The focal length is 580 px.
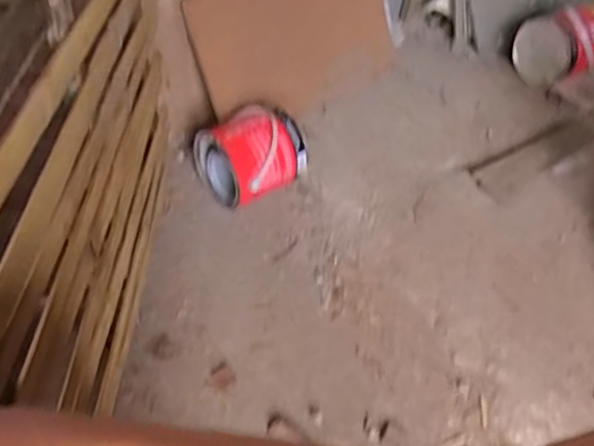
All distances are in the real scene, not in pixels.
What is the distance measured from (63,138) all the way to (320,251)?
603mm

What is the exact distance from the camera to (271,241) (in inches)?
41.06

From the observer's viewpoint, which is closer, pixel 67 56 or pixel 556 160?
pixel 67 56

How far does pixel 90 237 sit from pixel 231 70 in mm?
692

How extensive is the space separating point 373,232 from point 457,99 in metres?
0.482

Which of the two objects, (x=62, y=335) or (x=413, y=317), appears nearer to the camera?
(x=62, y=335)

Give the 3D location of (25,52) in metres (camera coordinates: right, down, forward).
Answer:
(-0.229, -0.144, 0.479)

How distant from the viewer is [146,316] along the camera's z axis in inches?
36.42

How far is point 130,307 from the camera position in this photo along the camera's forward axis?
30.62 inches

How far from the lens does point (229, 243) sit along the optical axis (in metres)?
1.030

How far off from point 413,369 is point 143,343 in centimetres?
42.2

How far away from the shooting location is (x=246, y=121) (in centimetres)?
105.7

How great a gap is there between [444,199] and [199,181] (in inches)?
18.60

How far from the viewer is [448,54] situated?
1.499m

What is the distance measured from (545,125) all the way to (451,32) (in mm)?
382

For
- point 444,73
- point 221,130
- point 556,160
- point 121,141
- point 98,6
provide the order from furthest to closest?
point 444,73, point 556,160, point 221,130, point 121,141, point 98,6

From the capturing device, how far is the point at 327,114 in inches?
49.64

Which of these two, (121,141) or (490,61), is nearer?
(121,141)

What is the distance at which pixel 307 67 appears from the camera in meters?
1.291

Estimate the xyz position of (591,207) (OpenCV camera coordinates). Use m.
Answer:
(0.561, -0.030, 1.142)

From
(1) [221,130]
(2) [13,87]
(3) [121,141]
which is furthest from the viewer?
(1) [221,130]

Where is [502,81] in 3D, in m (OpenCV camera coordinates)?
(0.495, -0.342, 1.430)

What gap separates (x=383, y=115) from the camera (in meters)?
1.284
